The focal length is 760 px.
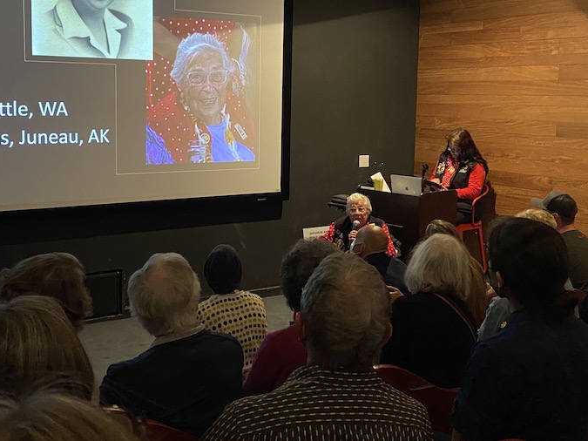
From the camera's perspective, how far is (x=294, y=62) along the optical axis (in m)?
6.72

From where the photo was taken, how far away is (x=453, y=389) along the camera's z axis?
9.02 feet

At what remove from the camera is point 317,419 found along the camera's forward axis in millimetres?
1647

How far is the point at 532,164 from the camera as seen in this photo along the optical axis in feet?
22.3

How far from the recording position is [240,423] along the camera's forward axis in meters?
1.63

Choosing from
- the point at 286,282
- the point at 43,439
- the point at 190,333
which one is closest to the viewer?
the point at 43,439

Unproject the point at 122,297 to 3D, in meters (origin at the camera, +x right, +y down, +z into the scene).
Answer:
(-1.34, 0.60, 5.94)

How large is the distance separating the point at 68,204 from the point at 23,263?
2.81 metres

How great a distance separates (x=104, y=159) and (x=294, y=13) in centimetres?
218

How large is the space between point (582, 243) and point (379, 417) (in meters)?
3.14

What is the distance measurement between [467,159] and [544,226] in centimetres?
463

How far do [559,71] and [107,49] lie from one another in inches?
148

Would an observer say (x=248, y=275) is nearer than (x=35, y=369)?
No

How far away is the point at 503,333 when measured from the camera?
214cm

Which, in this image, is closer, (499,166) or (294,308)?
(294,308)

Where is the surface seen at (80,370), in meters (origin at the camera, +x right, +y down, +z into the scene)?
(-0.40, 0.28, 1.43)

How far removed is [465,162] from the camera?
686 centimetres

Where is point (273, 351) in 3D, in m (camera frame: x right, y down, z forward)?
(-0.07, 0.46, 2.70)

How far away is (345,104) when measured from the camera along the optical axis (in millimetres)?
7105

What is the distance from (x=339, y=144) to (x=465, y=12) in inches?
68.2

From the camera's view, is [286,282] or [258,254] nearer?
[286,282]

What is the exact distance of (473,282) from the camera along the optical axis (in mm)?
3185

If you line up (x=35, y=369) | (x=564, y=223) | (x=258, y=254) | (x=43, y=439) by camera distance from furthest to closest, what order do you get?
1. (x=258, y=254)
2. (x=564, y=223)
3. (x=35, y=369)
4. (x=43, y=439)
